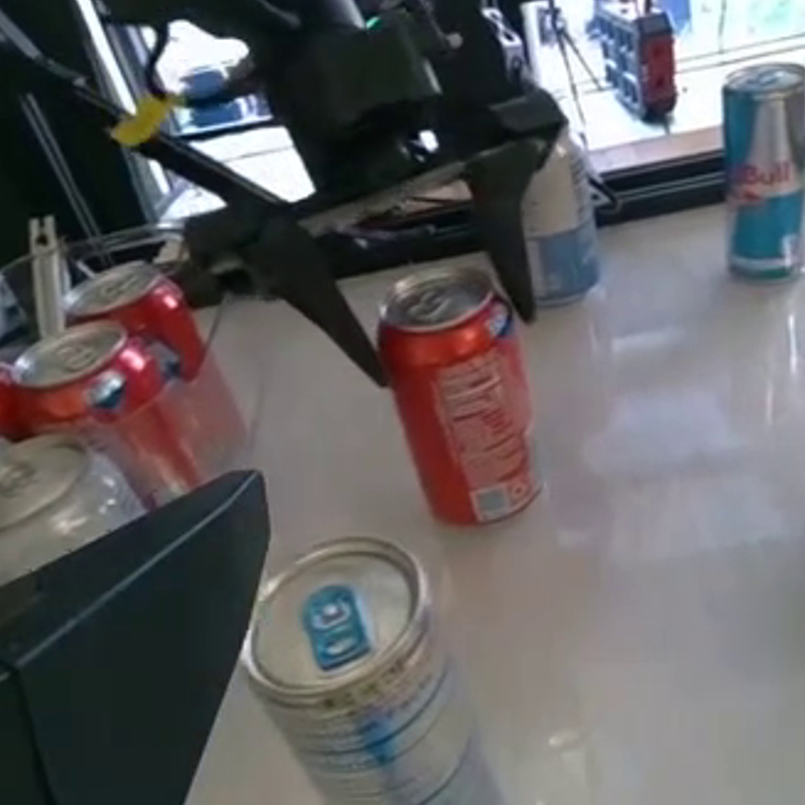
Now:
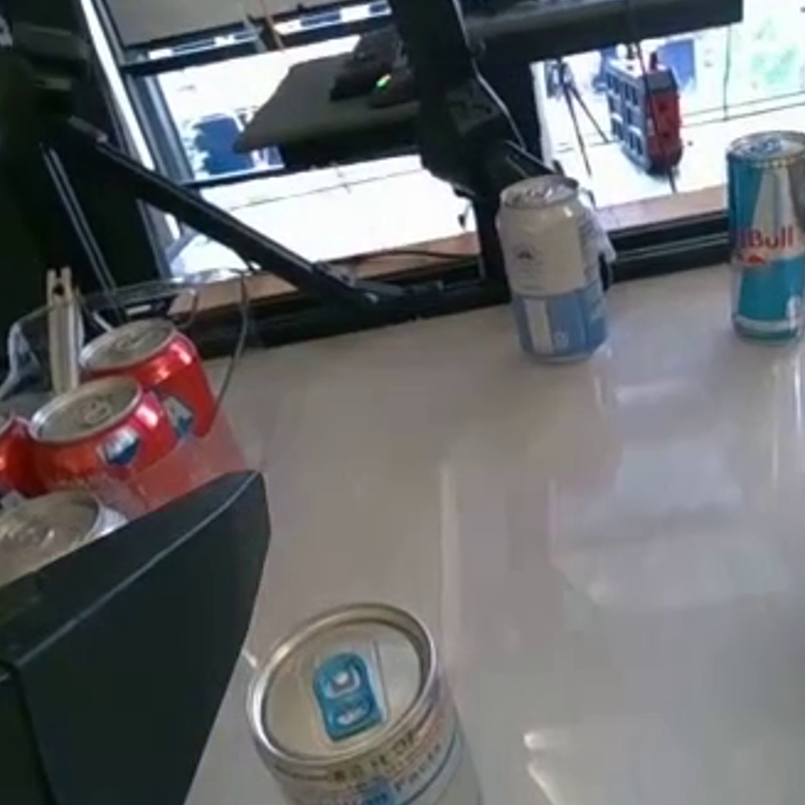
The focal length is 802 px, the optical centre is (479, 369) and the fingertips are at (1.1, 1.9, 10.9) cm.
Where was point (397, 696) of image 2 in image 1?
[386, 626]
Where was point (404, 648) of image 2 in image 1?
[394, 580]
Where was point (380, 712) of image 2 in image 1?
[369, 642]
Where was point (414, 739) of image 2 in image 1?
[404, 668]
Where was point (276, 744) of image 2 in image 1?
[267, 675]
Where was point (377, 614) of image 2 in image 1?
[367, 547]
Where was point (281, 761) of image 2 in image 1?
[273, 692]
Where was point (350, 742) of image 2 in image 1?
[340, 671]
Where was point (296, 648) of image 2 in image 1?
[286, 581]
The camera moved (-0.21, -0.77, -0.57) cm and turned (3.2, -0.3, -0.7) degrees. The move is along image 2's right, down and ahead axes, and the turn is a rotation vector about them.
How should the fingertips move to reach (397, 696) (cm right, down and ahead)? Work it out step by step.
Match in image 1: (386, 626)
Lens distortion: small
With the camera's turn undone = (386, 626) rotated by (-3.2, 0.3, 0.7) degrees = (385, 675)
Parallax in y = 675 - 696 = -21 px
Pixels from centre = 675 - 369 = 306 px
Depth = (focal length * move down - pixels from centre * move ahead) / parallax = (802 * (-0.77) - 306 * (-0.57)) / (-21) = (-617.54 - (-174.42)) / (-21) = -443.12 / (-21) = 21.1 cm
Right of the camera = (x - centre x) * depth / focal length = (397 - 479) * 21.1 / 802 = -2.2 cm
Down from the camera = (y - centre y) * depth / focal length = (696 - 369) * 21.1 / 802 = 8.6 cm
Offset = (right, down, depth) - fingertips = (-2.2, 8.6, 21.1) - (1.1, 1.9, 10.9) = (-3.3, 6.7, 10.2) cm
Between the fingers? no
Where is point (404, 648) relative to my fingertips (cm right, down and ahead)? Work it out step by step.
Match in image 1: (394, 580)
Lens distortion: small
With the camera's turn undone = (394, 580) rotated by (-3.2, 0.3, 0.7) degrees = (394, 627)
Parallax in y = 627 - 648 = -21 px
Pixels from centre = 627 - 369 = 258 px
Depth = (focal length * move down - pixels from centre * move ahead) / parallax = (802 * (-0.77) - 258 * (-0.57)) / (-21) = (-617.54 - (-147.06)) / (-21) = -470.48 / (-21) = 22.4 cm
Right of the camera = (x - centre x) * depth / focal length = (404 - 479) * 22.4 / 802 = -2.1 cm
Down from the camera = (y - centre y) * depth / focal length = (648 - 369) * 22.4 / 802 = 7.8 cm
Offset = (right, down, depth) - fingertips = (-2.1, 7.8, 22.4) - (1.1, 1.9, 10.9) = (-3.2, 5.9, 11.5) cm
Between the fingers? no
